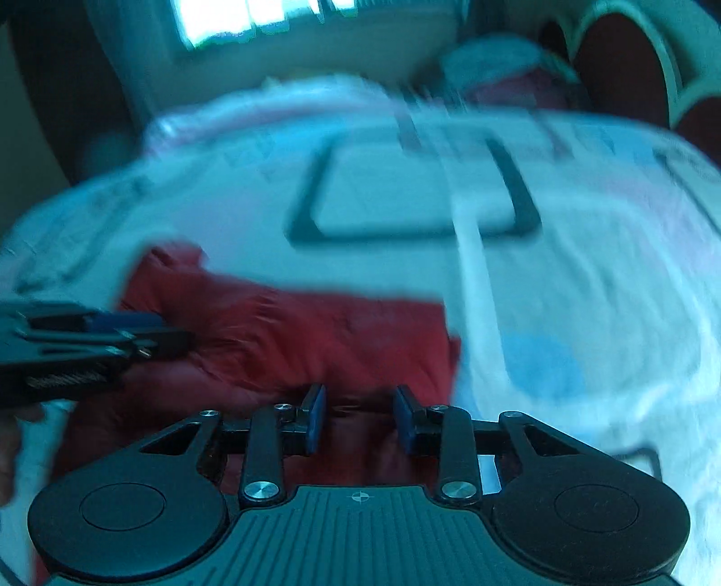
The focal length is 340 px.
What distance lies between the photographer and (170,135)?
2.720ft

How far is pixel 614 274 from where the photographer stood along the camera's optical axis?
0.23 metres

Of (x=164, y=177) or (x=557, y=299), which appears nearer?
(x=557, y=299)

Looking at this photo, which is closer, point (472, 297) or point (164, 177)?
point (472, 297)

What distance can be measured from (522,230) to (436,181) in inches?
4.28

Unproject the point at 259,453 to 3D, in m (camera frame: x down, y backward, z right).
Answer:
(0.032, -0.070, -0.023)

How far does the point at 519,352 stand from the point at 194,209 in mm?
382

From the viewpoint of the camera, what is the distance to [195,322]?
0.15m

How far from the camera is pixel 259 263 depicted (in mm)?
290

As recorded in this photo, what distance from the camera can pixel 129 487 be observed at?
0.05 m

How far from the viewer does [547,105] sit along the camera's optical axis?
0.86 meters

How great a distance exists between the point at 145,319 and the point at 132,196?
423 millimetres

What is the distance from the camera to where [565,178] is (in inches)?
12.59

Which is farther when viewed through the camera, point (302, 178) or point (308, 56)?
point (308, 56)

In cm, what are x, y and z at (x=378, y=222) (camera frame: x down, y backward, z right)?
(-8.0, -30.1, 1.6)

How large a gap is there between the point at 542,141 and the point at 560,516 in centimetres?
48.1

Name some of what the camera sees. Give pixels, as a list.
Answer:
- window [235, 17]

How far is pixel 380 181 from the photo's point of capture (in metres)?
0.34
